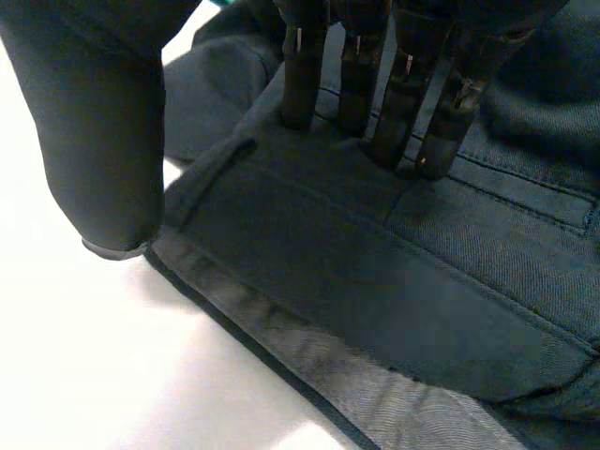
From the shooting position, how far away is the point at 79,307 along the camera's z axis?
0.210 metres

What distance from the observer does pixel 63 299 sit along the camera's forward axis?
212mm

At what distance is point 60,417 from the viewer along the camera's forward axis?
0.180 m

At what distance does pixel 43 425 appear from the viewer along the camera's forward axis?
178 millimetres

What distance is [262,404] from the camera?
0.192m

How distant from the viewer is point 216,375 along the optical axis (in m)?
0.197

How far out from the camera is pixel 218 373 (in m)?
0.199

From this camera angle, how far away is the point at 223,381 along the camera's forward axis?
19.7 cm

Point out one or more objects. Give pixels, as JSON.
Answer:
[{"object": "garment", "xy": [375, 282]}]
